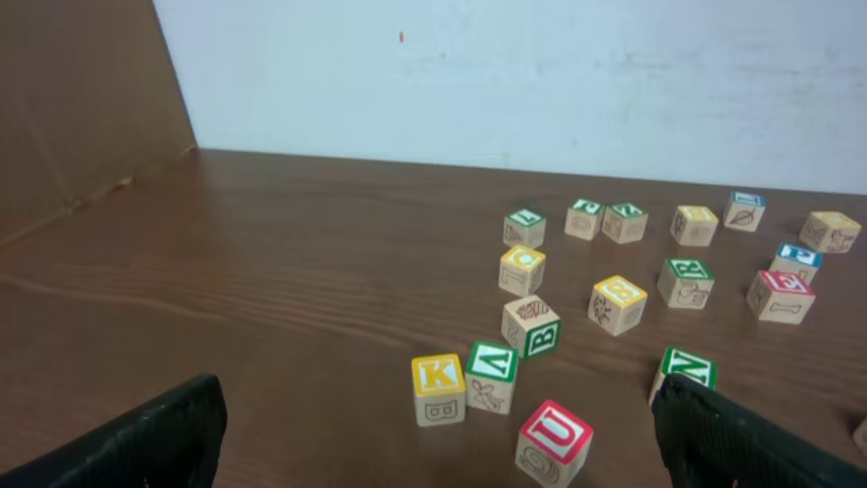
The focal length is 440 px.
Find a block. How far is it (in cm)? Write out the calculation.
Location: (556, 435)
Edges: (523, 425), (580, 465)
Size in pixels = √((580 - 523)² + (465 - 425)²) = 70 px
Real size ≈ 3.5 cm
Distance = focal length × real size / size in pixels = 440 × 3.5 / 70 = 22.0 cm
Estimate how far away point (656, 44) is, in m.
0.501
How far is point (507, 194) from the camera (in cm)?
54.8
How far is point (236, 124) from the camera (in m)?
0.669
